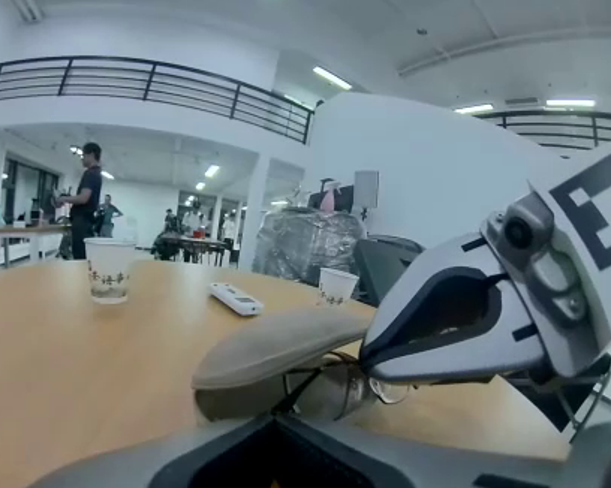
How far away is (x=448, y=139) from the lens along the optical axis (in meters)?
2.094

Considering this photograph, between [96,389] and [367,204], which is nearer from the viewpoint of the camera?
[96,389]

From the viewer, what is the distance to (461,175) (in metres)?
1.953

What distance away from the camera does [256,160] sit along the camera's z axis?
152.48 inches

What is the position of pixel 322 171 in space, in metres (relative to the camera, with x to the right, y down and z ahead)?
(0.266, -1.092, 3.467)

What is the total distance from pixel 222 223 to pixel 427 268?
6.358m

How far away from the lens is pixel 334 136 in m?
3.384

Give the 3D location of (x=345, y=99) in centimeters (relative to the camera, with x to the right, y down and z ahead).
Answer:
(63.1, -218.9, 331.4)

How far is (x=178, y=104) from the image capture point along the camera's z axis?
308.4cm

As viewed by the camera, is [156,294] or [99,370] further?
[156,294]

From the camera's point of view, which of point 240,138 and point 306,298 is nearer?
point 306,298

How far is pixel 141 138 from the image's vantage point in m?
3.218

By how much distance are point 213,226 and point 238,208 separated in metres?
0.851

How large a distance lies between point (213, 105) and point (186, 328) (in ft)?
13.898

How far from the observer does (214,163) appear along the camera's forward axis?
4350mm

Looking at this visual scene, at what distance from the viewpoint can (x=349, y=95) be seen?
128.36 inches

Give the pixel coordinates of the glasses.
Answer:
(352, 391)

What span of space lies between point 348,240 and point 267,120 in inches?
134.41
